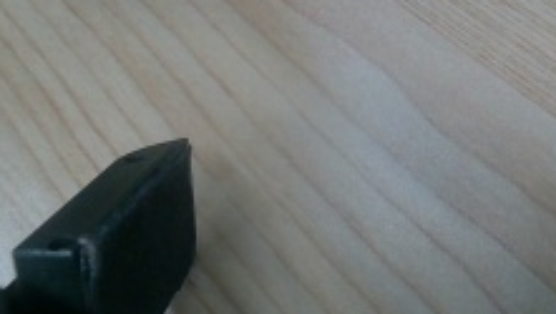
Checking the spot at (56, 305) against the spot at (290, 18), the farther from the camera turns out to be the spot at (290, 18).
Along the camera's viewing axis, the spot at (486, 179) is 13.2 centimetres out.
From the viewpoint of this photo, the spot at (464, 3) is 15.7 centimetres away.
